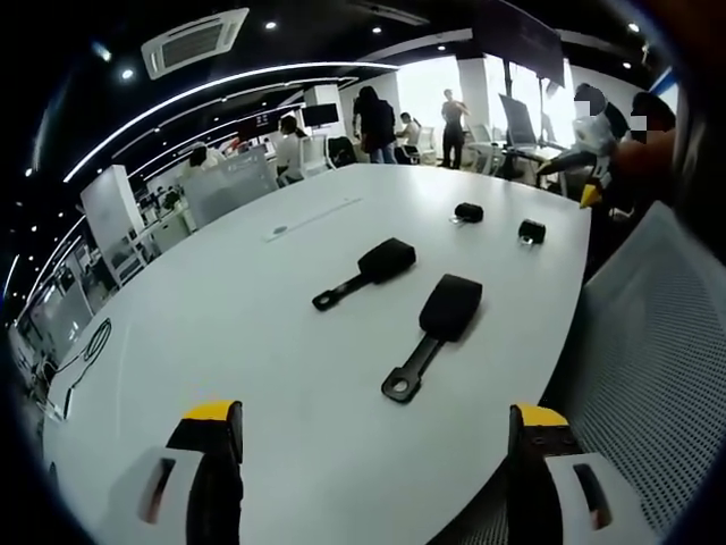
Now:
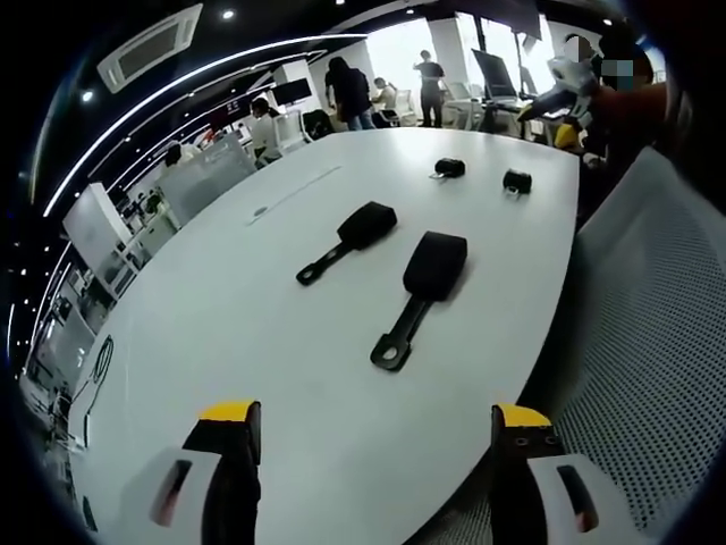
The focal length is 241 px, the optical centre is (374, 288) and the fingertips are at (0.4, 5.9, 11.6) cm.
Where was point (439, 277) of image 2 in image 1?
[454, 319]
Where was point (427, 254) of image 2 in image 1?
[443, 296]
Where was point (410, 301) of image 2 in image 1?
[423, 339]
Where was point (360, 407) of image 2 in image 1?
[365, 434]
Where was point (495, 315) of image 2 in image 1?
[503, 358]
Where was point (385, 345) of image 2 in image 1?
[396, 378]
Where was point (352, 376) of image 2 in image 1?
[359, 404]
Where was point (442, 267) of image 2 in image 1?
[458, 310]
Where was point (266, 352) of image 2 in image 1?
[272, 369]
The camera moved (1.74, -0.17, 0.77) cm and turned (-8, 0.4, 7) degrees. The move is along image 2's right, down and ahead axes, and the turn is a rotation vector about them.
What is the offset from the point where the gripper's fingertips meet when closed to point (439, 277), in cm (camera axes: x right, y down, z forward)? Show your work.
Match in image 1: (454, 319)
Lens distortion: too large to triangulate
Depth ≈ 22.6 cm
Right of the camera ≈ 6.3 cm
Down from the camera ≈ -1.1 cm
From the fingertips = (right, down, depth) - fingertips = (6.3, -1.1, 22.6) - (0.4, 5.9, 11.6) = (5.9, -7.0, 11.0) cm
Between the fingers? no
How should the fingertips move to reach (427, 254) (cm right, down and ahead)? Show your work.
Match in image 1: (443, 296)
Lens distortion: too large to triangulate
Depth ≈ 24.1 cm
Right of the camera = (x - centre x) * depth / focal length = (427 - 374) * 24.1 / 241 = 5.3 cm
Down from the camera = (y - centre y) * depth / focal length = (254 - 288) * 24.1 / 241 = -3.4 cm
From the fingertips = (right, down, depth) - fingertips = (5.3, -3.4, 24.1) - (0.4, 5.9, 11.6) = (4.9, -9.3, 12.5) cm
Between the fingers? no
